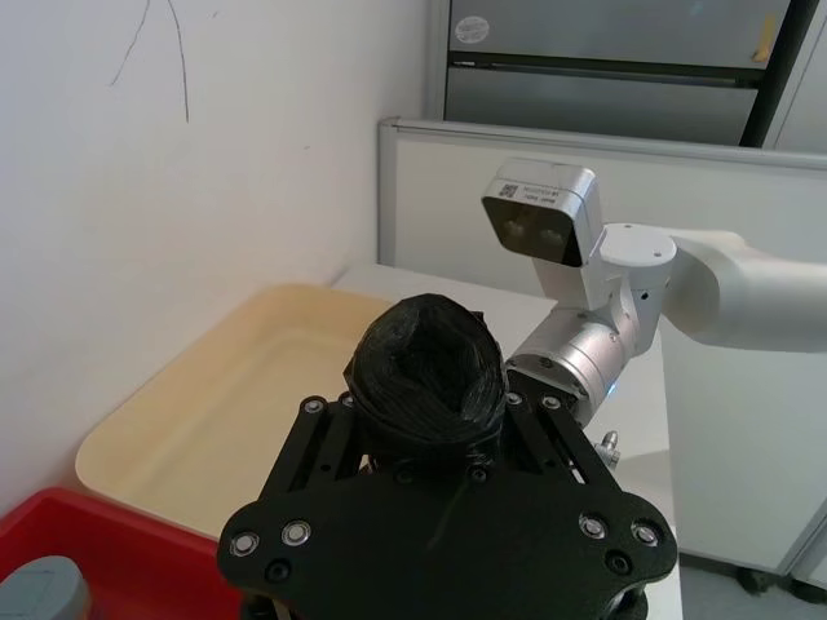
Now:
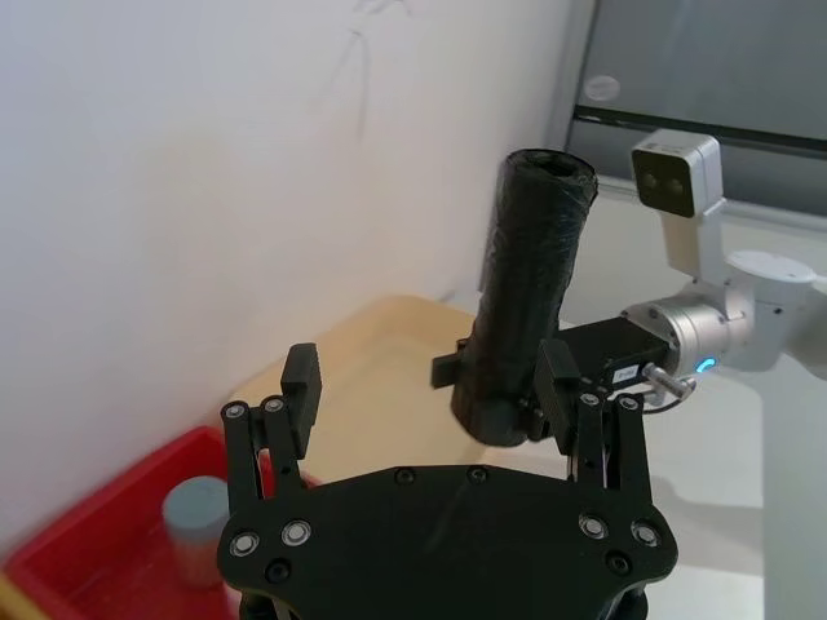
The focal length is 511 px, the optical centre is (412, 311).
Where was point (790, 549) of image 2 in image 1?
[698, 458]
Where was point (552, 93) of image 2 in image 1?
[422, 40]
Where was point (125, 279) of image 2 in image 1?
out of view
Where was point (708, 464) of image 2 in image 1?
[617, 407]
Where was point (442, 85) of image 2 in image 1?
[287, 42]
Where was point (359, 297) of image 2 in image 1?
[233, 295]
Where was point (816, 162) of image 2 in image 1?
[683, 87]
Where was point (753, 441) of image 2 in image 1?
[656, 374]
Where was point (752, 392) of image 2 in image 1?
hidden
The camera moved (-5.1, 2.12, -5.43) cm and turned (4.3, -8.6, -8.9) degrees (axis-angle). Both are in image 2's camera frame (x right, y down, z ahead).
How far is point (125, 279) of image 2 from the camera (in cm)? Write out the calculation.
In image 1: out of view, so can't triangulate
Estimated depth ≈ 38.7 cm
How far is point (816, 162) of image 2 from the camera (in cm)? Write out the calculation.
In image 1: (683, 87)
Lens distortion: small
With the camera's turn undone = (683, 87) rotated by (-4.3, 8.6, 8.9) degrees = (813, 164)
Parallax in x = 813 - 816 = -3 px, too small to triangulate
Estimated depth ≈ 115.5 cm
